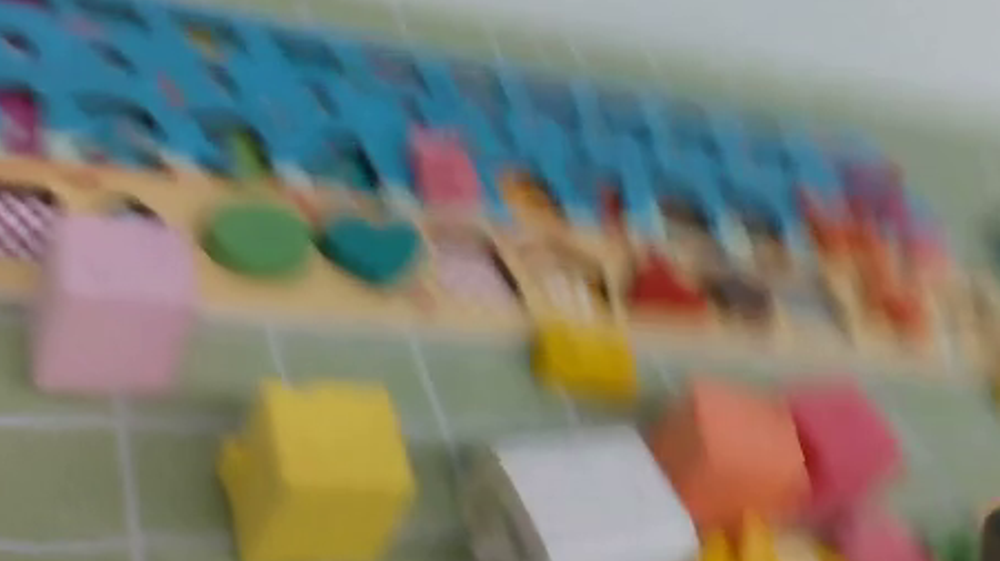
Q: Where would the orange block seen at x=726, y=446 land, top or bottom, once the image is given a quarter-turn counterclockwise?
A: top
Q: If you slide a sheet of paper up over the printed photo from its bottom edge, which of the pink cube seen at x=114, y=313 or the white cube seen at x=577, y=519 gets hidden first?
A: the white cube
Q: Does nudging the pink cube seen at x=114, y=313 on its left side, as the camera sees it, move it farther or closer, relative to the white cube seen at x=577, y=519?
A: closer
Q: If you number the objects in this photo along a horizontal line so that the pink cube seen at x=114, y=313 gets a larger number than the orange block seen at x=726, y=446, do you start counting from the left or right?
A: right
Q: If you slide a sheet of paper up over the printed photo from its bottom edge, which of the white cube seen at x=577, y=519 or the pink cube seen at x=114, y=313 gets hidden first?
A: the white cube
